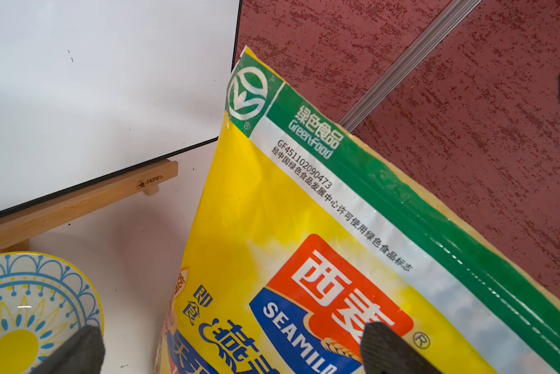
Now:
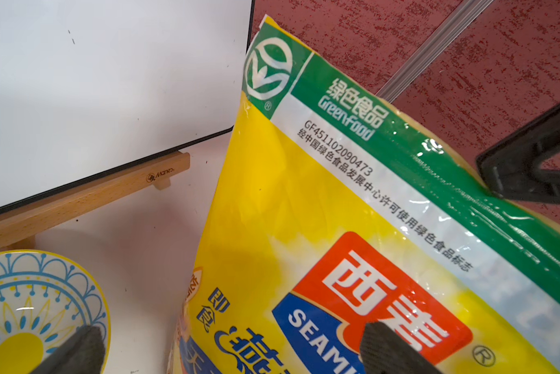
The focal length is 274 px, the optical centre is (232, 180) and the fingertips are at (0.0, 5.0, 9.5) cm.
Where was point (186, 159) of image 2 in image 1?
[174, 167]
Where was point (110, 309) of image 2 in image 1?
[103, 306]
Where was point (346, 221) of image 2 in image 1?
[310, 226]
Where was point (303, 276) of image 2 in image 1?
[276, 273]
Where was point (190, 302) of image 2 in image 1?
[177, 298]
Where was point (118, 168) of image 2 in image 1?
[110, 175]
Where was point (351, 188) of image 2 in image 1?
[314, 198]
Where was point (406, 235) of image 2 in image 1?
[358, 239]
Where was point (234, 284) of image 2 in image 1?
[216, 282]
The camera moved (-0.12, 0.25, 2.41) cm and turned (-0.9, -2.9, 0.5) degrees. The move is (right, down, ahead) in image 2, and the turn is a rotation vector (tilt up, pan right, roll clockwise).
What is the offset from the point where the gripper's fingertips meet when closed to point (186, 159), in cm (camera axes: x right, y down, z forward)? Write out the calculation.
In image 1: (174, 167)
Lens distortion: small
Corrected for the turn = (174, 167) rotated by (0.9, 2.9, -0.5) degrees = (188, 163)
Disparity in y = 163 - 159 = 4 px, too small to triangulate
Estimated depth: about 32.5 cm
Right of the camera: about -5.5 cm
Down from the camera: about -2.3 cm
Offset = (right, down, depth) - fingertips = (-5.5, -2.3, 32.5) - (0.0, 5.0, 9.5) = (-5.5, -7.3, 23.0) cm
Would the fingertips close on that exact spot? no
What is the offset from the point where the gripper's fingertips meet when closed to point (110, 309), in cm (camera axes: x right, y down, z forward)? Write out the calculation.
In image 1: (103, 306)
Lens distortion: small, but non-square pixels can throw off triangulation
Estimated depth: about 25.8 cm
Right of the camera: about -11.5 cm
Down from the camera: about 11.4 cm
Offset = (right, down, depth) - fingertips = (-11.5, 11.4, 25.8) - (0.0, 5.0, 9.5) = (-11.5, 6.4, 16.3) cm
Would the fingertips close on that exact spot? no
